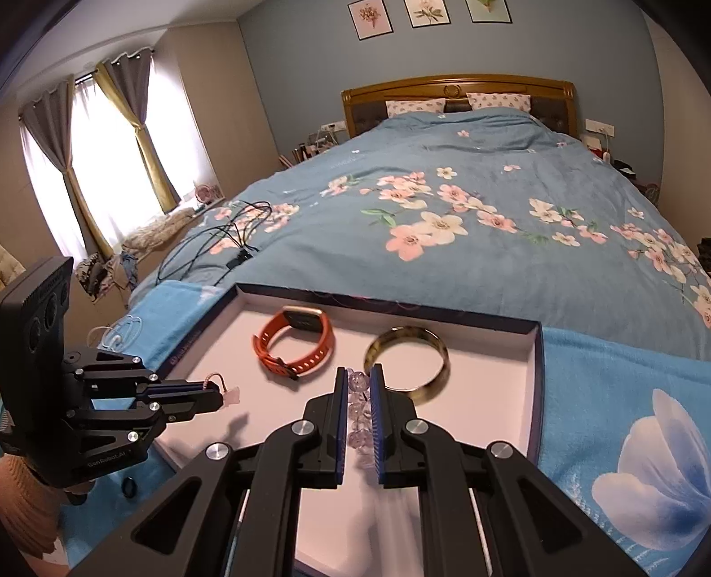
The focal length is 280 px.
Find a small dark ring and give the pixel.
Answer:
(129,486)

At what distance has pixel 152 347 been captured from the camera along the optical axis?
281mm

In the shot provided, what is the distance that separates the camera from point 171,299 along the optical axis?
372mm

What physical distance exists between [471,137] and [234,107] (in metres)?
2.145

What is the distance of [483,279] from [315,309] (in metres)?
0.242

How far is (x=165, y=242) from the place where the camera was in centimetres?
176.9

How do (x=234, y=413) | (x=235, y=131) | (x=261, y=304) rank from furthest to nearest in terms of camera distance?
(x=235, y=131), (x=261, y=304), (x=234, y=413)

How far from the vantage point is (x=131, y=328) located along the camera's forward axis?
0.341m

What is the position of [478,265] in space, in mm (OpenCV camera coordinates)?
(176, -35, 369)

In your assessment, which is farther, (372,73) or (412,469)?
(372,73)

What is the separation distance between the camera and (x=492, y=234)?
16.89 inches

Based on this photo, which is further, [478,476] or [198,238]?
[198,238]

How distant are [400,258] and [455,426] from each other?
29.7cm

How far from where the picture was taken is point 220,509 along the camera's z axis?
0.153 feet

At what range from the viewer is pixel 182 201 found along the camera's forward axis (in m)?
2.140

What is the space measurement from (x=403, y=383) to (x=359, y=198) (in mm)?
475

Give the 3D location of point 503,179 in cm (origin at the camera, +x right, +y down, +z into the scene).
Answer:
(44.3, -33.6, 70.0)

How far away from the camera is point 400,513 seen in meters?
0.114
